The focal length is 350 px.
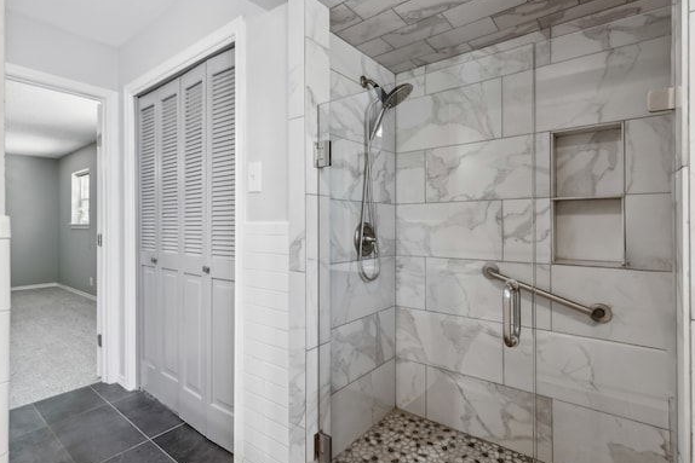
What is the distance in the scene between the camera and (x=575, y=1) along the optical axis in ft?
4.74

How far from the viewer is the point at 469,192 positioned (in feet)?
4.73

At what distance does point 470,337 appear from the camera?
1.57 metres

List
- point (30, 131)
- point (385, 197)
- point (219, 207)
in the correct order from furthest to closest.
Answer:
point (30, 131), point (219, 207), point (385, 197)

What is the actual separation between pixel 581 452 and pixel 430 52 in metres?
1.91

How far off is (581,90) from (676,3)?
0.60m

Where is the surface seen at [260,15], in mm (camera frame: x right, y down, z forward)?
(-395, -990, 1573)

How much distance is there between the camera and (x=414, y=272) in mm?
1623

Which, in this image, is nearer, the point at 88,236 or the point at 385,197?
the point at 385,197

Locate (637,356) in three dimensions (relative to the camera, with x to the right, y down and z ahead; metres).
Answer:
(1.07, 0.46, 1.32)

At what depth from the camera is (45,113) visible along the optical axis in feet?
14.0

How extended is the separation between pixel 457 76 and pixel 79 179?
282 inches

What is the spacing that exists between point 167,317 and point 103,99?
1.63m

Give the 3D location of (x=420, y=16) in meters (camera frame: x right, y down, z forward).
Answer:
(0.33, -0.97, 1.56)

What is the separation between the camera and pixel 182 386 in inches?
83.8

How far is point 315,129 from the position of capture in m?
1.44

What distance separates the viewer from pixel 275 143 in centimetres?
153

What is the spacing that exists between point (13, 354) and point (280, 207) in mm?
3334

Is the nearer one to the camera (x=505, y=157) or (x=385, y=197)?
(x=505, y=157)

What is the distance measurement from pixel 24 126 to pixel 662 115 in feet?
21.8

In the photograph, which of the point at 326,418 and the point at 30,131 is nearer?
the point at 326,418

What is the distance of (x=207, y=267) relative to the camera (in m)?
1.96

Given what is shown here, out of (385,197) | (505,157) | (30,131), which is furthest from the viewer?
(30,131)
